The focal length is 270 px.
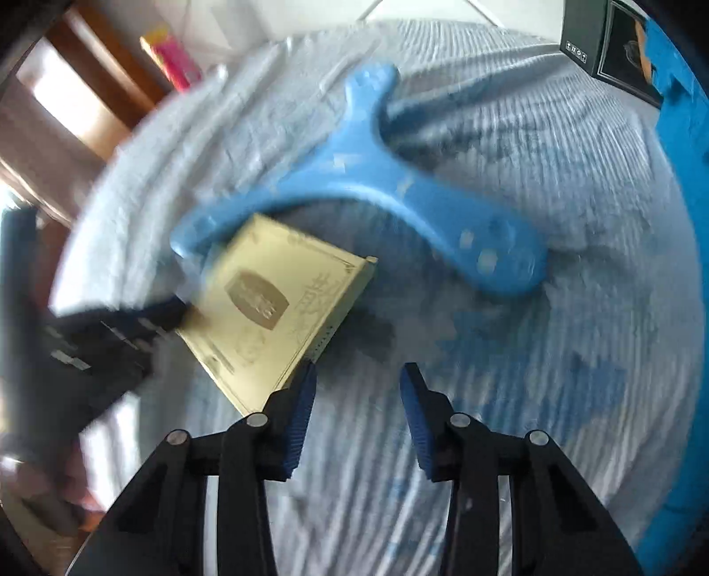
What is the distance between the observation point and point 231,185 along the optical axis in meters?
0.237

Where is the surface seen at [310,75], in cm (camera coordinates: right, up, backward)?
(-6.5, 33.4, -30.1)

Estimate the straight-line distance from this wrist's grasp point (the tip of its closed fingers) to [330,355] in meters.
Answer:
0.032

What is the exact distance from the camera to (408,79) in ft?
0.641

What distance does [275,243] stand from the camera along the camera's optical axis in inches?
6.21

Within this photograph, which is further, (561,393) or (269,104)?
(269,104)

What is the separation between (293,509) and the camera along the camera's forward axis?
12.8 centimetres

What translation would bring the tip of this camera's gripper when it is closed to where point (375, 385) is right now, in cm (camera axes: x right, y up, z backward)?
(1.0, -1.1, -1.7)

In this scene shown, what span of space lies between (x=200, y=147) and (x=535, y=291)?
415mm

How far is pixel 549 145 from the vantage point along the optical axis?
17.3 cm

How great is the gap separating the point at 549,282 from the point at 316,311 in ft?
0.469

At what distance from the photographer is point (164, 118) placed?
44.4 centimetres

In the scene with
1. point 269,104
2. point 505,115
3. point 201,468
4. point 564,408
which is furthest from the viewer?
point 269,104

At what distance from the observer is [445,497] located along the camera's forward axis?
11.5cm

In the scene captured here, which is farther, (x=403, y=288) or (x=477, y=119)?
(x=477, y=119)

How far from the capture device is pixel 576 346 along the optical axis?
0.404ft

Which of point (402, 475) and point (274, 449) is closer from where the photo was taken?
point (274, 449)

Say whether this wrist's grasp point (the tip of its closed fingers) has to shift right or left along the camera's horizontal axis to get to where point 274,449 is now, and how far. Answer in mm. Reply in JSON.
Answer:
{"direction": "left", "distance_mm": 25}

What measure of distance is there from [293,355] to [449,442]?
0.085 metres

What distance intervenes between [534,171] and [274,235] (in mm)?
205

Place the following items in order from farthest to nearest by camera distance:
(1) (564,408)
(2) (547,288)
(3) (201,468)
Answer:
(2) (547,288), (1) (564,408), (3) (201,468)

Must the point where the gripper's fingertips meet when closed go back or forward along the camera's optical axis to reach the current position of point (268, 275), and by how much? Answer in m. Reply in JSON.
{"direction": "forward", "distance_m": 0.022}

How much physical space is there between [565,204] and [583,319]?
0.298ft

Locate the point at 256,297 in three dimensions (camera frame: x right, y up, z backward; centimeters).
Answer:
(-5.6, 0.1, -14.9)

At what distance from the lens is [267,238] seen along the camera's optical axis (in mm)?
161

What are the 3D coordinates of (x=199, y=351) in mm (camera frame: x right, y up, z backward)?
(-96, -32, -148)

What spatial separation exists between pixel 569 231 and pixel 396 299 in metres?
0.139
